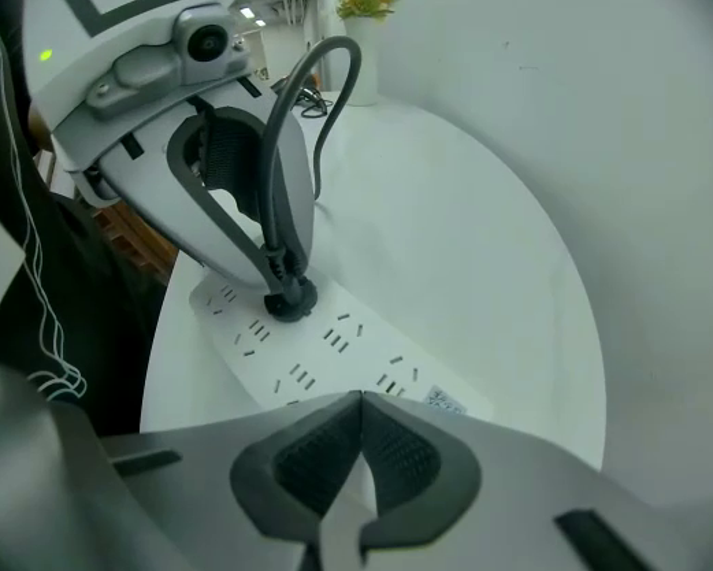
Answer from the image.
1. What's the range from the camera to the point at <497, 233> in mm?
219
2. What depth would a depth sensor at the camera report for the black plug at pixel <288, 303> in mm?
128
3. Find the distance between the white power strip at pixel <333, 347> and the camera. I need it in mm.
124
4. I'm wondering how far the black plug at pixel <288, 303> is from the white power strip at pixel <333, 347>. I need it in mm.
40
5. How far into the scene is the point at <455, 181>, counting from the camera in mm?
273
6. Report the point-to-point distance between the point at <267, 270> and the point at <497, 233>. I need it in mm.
253
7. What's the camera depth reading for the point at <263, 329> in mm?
130
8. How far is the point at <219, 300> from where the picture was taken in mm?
141
